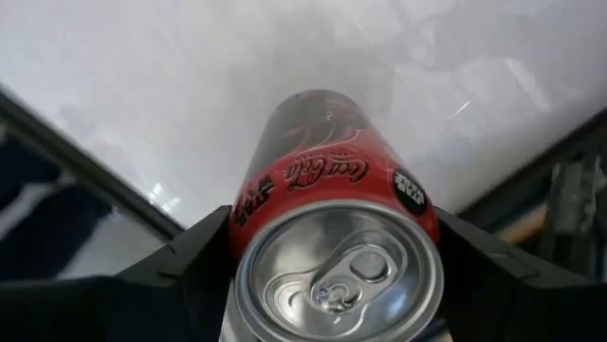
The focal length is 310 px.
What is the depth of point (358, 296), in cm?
7.8
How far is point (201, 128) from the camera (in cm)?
19.4
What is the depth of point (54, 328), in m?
0.037
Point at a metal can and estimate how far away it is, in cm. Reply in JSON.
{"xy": [334, 224], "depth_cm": 7.2}
